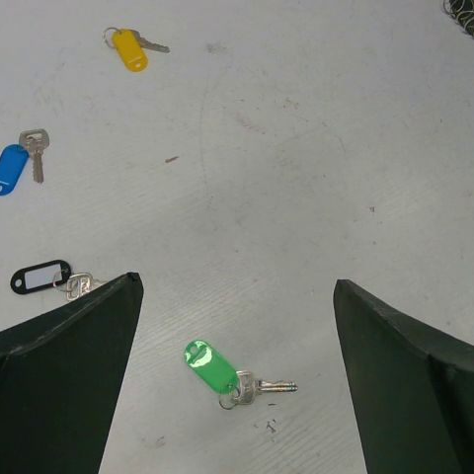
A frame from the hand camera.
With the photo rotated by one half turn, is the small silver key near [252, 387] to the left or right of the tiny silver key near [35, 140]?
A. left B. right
A.
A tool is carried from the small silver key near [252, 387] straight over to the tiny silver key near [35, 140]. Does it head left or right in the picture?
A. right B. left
B.
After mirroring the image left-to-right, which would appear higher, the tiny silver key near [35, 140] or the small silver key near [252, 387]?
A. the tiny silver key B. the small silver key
A.
